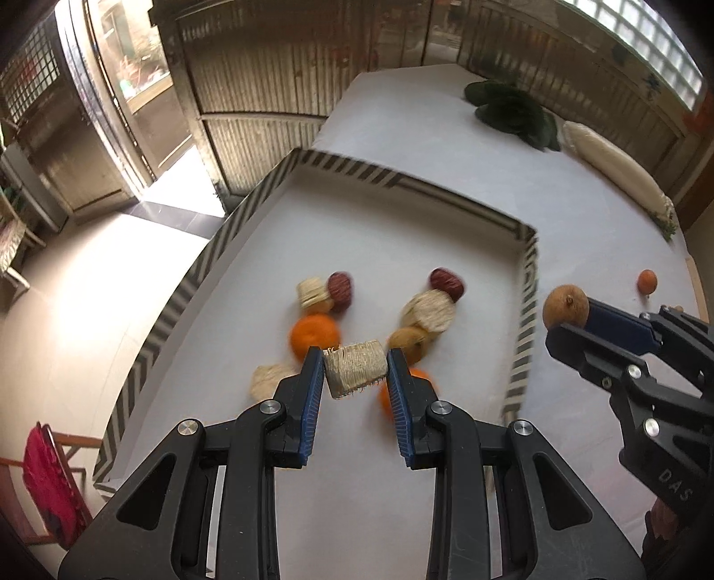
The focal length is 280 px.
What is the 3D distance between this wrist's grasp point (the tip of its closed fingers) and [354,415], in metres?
0.048

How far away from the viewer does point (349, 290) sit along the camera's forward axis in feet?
0.591

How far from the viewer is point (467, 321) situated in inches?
7.29

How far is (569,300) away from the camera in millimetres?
100

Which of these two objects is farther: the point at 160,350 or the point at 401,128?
the point at 401,128

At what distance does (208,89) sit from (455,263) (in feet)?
3.119

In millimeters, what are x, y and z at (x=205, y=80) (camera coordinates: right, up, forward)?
(-476, 681, 594)

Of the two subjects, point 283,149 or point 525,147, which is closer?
point 525,147

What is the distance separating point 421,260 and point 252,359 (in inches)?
5.60

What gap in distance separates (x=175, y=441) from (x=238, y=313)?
13.3 centimetres

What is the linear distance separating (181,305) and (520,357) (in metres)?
0.226

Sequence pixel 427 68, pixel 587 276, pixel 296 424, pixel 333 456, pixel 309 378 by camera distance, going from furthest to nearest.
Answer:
pixel 427 68 > pixel 587 276 > pixel 333 456 > pixel 309 378 > pixel 296 424

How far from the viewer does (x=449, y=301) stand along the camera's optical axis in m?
0.174

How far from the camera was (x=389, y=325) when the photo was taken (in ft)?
0.601

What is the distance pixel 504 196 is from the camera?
25.2 centimetres

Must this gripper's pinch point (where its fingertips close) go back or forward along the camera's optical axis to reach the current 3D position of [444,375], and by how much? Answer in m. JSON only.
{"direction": "forward", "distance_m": 0.037}

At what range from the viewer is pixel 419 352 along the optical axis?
157mm

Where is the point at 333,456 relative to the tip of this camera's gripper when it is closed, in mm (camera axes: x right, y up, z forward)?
(-12, -65, 13)

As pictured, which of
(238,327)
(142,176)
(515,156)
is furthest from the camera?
(142,176)

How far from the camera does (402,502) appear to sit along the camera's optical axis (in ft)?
0.428

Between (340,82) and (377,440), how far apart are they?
0.742m

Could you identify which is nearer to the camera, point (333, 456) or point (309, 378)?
point (309, 378)

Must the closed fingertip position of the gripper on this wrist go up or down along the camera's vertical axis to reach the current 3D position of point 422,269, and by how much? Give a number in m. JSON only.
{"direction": "up", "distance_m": 0.052}

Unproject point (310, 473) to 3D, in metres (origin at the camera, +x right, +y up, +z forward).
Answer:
(-0.026, -0.110, 0.139)

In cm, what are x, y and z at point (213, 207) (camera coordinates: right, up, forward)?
(-74.6, 44.5, 128.1)

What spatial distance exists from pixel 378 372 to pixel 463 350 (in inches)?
3.80

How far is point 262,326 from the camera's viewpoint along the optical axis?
0.180 metres
